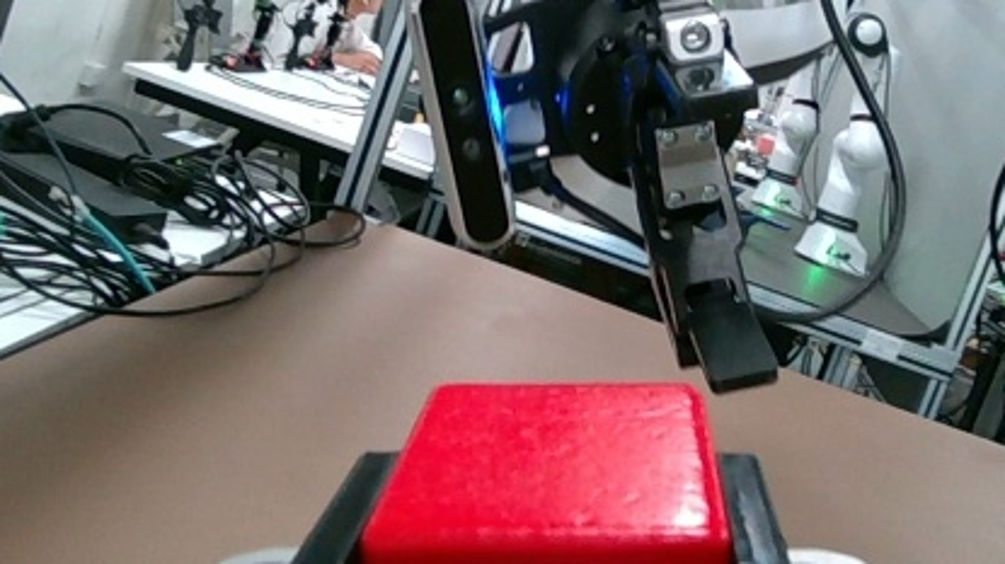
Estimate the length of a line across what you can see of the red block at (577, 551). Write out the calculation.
Real size ≈ 4.9 cm
Endpoints: (364, 551), (730, 551)
Size in the image = 730 − 364 = 366 px
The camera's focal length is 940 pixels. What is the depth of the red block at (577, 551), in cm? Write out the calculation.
Distance from the camera = focal length × real size ÷ size in the image = 940 × 4.9 ÷ 366 = 12.6 cm
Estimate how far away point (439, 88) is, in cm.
34.7
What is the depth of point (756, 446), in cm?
105.8
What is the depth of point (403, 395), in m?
0.860
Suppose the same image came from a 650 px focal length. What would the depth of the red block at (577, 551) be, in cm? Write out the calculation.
Distance from the camera = focal length × real size ÷ size in the image = 650 × 4.9 ÷ 366 = 8.7 cm
